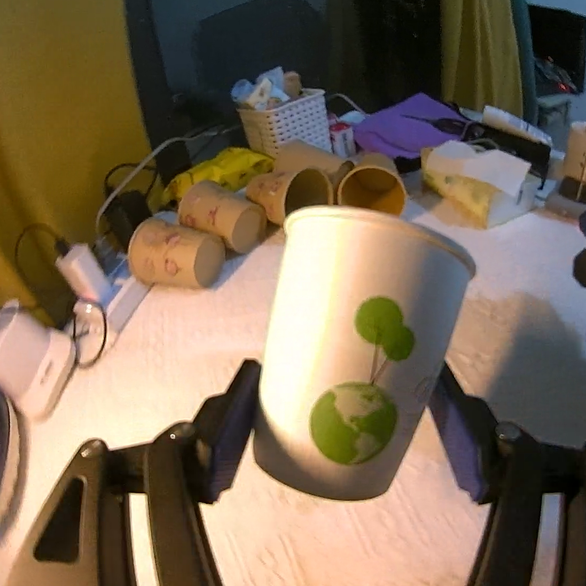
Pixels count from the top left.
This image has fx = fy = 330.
What does the white paper cup at pixel column 369, row 288 measure across? No need to be exact. -> 5 cm
Checking: how far is the white paper cup at pixel column 369, row 288 from my camera right now? No need to be exact. -> 8 cm
What's the depth of the power strip in this frame? No need to be exact. -> 29 cm
